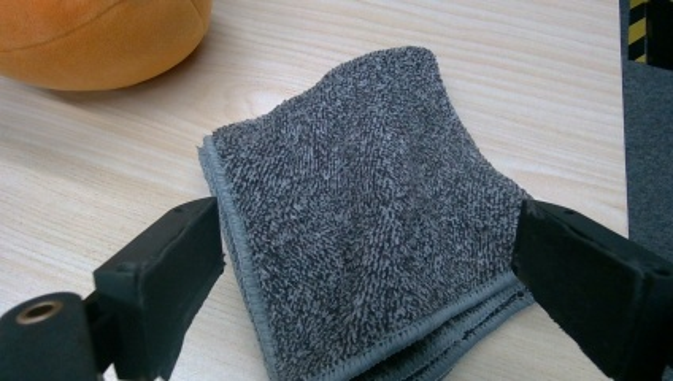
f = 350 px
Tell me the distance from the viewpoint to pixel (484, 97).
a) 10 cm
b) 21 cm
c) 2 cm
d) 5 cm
b)
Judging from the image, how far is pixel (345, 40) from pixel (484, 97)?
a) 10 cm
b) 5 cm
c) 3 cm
a)
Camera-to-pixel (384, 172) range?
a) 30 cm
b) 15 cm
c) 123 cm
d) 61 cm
b)
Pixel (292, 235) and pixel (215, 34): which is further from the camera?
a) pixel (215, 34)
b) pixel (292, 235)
a)
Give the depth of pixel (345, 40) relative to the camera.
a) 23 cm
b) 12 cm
a)
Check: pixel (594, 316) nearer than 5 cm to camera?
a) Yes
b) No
b)
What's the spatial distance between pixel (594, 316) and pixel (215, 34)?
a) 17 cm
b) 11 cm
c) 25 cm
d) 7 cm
c)
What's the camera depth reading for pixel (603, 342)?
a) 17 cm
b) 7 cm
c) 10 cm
b)
